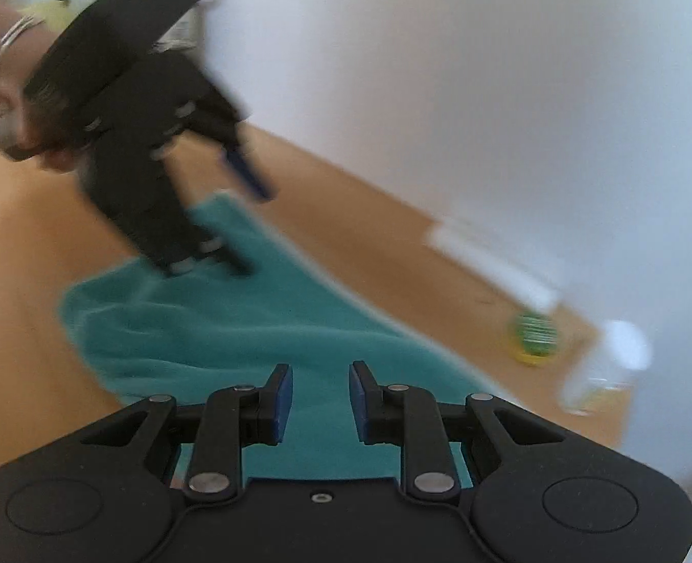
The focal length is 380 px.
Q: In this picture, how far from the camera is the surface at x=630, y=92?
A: 8 in.
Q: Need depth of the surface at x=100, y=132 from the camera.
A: 5 in.
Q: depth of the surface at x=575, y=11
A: 7 in.
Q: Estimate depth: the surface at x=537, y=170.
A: 11 in.
